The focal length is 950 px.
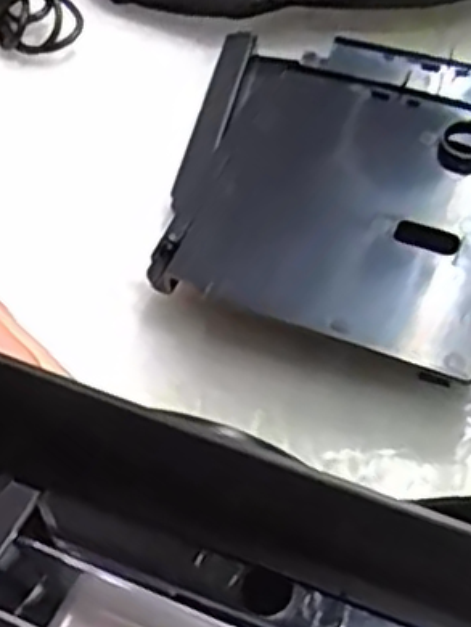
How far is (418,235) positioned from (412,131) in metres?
0.055

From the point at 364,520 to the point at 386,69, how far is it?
0.279 metres

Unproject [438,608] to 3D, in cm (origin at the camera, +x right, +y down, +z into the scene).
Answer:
(3.8, 5.6, 17.3)

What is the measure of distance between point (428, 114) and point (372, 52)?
5.0 centimetres

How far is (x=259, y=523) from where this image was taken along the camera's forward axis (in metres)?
0.178

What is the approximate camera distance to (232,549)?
0.187 metres

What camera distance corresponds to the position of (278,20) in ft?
1.531

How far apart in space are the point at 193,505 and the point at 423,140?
22.5 centimetres

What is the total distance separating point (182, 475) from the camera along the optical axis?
0.177m

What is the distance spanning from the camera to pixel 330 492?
16.1cm

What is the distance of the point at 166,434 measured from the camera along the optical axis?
6.76 inches

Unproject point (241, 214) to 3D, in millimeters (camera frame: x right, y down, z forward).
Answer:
(3, -36, 355)

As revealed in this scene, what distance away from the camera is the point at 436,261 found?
0.331 m

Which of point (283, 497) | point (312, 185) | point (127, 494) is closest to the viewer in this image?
point (283, 497)

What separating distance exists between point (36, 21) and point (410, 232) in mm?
225

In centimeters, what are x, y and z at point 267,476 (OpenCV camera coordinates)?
(0.6, 2.9, 16.6)

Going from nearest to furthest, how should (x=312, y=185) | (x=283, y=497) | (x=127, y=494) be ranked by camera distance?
(x=283, y=497) → (x=127, y=494) → (x=312, y=185)

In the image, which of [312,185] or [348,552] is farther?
[312,185]

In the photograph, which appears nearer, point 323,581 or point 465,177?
point 323,581

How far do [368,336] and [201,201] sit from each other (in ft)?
0.319

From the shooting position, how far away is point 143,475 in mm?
184

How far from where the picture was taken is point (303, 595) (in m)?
0.186
